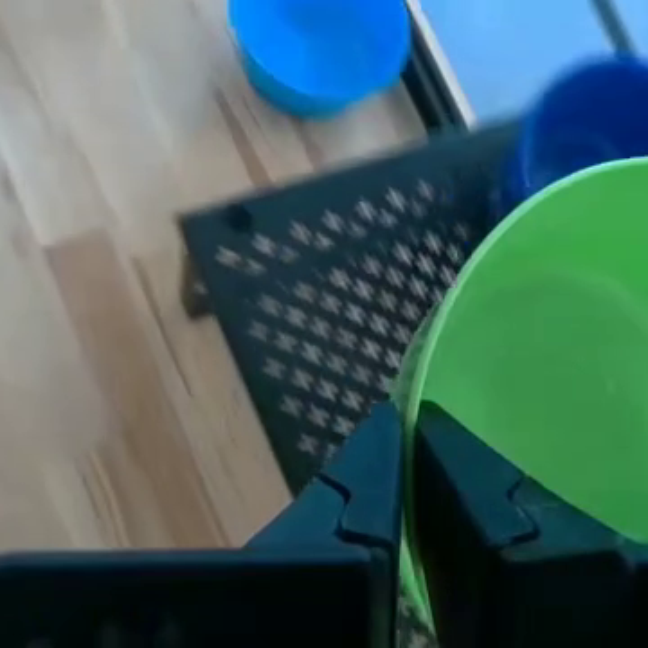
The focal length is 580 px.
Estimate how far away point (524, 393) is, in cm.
14.7
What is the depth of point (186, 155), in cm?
37.4
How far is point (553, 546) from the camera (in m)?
0.06
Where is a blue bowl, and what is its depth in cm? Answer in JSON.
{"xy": [324, 47], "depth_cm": 41.6}
